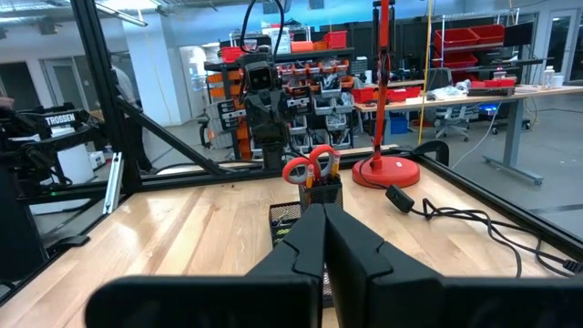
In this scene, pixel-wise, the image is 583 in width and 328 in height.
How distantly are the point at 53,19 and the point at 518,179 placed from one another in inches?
234.57

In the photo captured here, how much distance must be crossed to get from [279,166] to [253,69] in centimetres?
26.1

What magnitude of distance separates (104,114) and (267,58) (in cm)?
39.1

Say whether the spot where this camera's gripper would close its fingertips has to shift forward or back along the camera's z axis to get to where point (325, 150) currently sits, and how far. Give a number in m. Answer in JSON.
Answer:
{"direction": "forward", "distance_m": 0.257}

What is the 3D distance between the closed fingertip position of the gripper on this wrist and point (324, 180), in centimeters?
26.3

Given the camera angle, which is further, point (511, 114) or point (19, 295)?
point (511, 114)

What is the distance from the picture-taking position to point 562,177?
243.5 cm

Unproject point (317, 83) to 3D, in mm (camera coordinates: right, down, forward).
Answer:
(181, -617, 2198)

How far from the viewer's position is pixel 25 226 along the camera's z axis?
60.67 inches

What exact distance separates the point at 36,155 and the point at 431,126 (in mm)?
3992

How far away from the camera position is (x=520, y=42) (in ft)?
11.99

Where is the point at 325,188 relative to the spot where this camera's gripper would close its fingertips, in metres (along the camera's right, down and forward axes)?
(0.029, 0.008, 0.246)

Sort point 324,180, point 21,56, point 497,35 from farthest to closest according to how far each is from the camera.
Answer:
point 21,56
point 497,35
point 324,180

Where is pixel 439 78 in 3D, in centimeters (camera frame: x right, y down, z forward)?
(166.7, -99.3, 333.5)

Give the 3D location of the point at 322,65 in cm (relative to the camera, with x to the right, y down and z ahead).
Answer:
(21.1, -73.8, 215.2)

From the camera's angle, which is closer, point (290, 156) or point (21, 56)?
point (290, 156)

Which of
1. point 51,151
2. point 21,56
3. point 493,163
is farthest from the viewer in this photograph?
point 21,56

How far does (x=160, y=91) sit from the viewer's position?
489.6 cm

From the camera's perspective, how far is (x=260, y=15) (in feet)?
14.22

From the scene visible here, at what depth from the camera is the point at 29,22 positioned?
4059 mm

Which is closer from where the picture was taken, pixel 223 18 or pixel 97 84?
pixel 97 84

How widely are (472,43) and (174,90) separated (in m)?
4.48

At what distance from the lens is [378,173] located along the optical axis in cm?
62.8

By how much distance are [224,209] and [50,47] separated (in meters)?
5.23

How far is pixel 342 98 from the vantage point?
87.03 inches

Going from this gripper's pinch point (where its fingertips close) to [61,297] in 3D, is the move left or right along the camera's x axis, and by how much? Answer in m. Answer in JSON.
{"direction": "left", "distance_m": 0.315}

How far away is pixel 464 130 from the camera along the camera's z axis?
11.926ft
